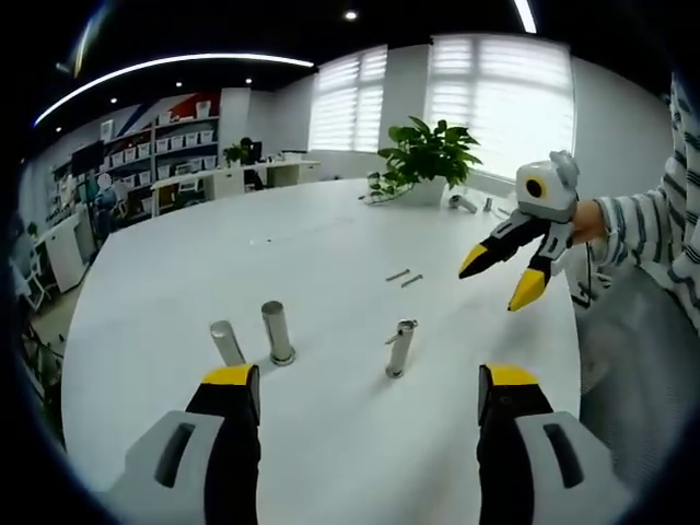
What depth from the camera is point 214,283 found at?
0.30 m

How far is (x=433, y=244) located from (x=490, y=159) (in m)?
2.15

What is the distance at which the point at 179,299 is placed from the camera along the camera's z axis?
25.7 cm

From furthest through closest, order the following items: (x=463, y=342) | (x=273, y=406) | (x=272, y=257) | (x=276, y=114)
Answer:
(x=276, y=114), (x=272, y=257), (x=463, y=342), (x=273, y=406)

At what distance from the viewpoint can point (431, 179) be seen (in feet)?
2.58

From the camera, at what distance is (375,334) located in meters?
0.25

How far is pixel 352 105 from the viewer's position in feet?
9.63

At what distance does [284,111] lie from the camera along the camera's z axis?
13.015ft

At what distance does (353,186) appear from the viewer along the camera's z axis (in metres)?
1.14

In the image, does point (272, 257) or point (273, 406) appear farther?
point (272, 257)

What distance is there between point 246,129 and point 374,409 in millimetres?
5665

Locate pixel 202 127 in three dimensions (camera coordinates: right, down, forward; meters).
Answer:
(-3.337, -2.876, 3.226)

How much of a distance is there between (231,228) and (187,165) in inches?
181.57

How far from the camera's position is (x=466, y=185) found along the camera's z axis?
2196 millimetres

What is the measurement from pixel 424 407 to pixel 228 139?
217.00 inches

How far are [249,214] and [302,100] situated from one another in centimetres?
440.0

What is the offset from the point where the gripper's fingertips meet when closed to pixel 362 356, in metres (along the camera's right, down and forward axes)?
(-0.006, 0.032, 0.108)

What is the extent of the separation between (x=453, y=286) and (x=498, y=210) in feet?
3.06

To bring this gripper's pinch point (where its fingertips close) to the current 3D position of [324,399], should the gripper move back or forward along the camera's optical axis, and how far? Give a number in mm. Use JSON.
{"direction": "forward", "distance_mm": 59}

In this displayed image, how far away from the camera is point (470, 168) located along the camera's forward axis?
2.14 meters

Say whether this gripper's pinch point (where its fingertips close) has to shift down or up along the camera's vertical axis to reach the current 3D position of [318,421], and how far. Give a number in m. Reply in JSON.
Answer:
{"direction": "down", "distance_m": 0.066}

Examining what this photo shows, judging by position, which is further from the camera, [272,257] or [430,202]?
[430,202]

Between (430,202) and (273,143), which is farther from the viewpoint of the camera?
(273,143)

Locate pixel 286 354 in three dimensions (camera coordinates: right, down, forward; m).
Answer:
(-0.076, 0.084, 0.201)

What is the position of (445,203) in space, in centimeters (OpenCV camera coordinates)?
(36.0, -28.2, 96.5)

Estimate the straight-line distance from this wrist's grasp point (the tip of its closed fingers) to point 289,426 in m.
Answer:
0.10

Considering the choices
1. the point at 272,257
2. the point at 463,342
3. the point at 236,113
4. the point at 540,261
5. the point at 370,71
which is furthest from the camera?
the point at 236,113
